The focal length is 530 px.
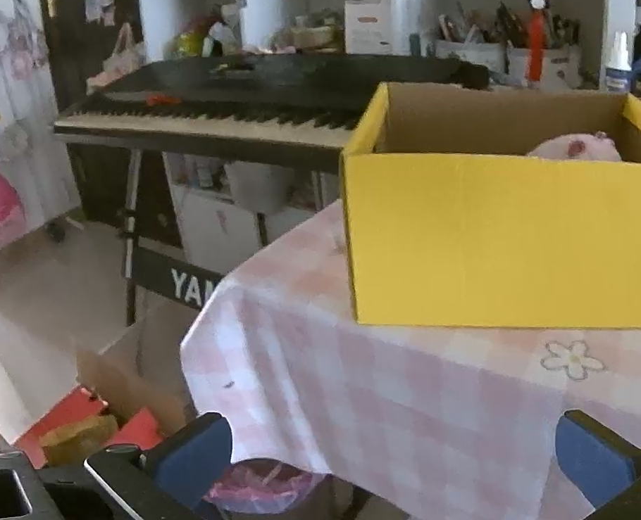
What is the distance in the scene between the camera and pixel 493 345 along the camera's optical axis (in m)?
0.314

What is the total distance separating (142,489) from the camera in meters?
0.081

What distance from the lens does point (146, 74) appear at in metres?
1.211

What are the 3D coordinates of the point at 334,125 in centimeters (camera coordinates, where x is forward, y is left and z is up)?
(73.3, -1.7, 19.1)

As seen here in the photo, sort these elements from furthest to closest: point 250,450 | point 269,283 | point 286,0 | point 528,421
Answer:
point 286,0 > point 250,450 > point 269,283 > point 528,421

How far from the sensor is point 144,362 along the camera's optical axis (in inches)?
54.51

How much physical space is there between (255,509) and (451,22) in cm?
93.6

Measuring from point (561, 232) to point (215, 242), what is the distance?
4.302 ft

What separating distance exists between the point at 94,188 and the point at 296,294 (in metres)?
2.290

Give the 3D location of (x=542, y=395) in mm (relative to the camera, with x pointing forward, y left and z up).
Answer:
(280, -128, -79)

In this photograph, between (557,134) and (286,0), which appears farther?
(286,0)

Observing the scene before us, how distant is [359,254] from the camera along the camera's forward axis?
1.047 ft

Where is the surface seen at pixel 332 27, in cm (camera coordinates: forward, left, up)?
(109.6, -1.4, 51.8)

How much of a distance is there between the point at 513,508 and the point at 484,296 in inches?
6.55

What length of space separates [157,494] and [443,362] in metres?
0.259

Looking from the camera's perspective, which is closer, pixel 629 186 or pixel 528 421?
pixel 629 186

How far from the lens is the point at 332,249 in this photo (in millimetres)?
444

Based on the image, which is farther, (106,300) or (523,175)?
(106,300)

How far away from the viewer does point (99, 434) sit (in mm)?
972

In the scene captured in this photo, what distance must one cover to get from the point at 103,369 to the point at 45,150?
1.707 metres

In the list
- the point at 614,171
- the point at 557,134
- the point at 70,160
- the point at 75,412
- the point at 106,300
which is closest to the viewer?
the point at 614,171

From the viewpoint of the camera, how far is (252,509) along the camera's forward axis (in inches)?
29.13

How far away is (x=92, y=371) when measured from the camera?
105.9 cm
